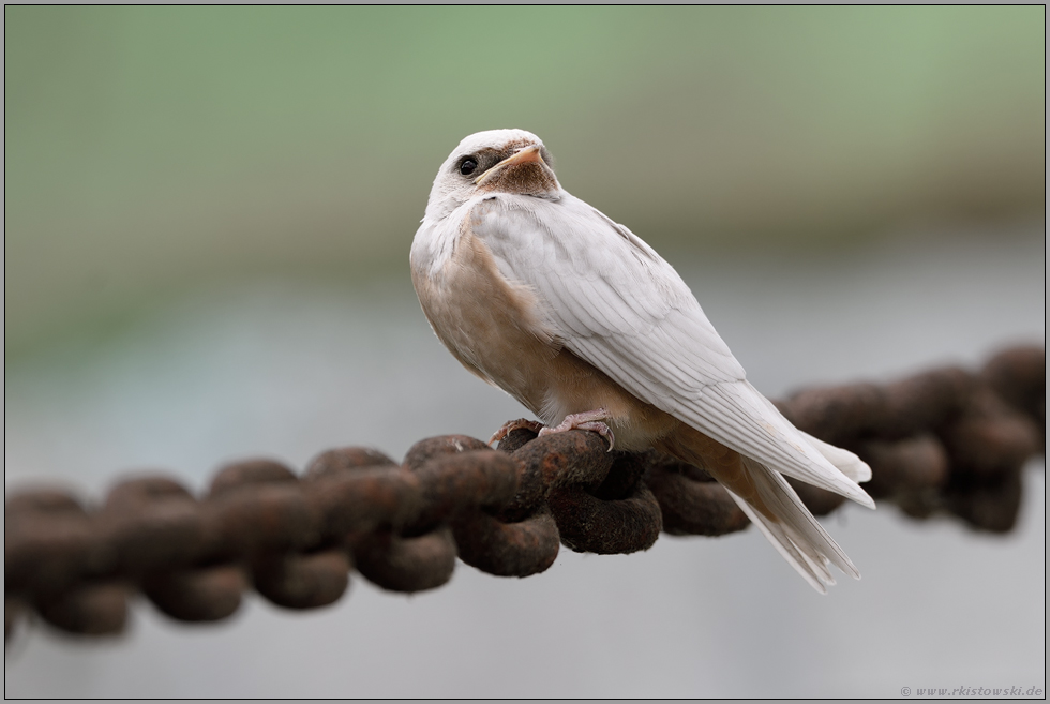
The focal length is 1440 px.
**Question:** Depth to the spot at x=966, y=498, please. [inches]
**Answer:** I'd say 15.0 inches.

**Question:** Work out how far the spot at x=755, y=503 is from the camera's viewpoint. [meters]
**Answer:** 0.326 meters or so.

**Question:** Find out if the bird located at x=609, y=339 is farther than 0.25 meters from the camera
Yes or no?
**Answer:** yes

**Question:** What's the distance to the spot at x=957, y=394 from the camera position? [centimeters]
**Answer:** Looks like 35.9 centimeters.

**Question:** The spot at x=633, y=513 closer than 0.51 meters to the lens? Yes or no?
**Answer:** yes

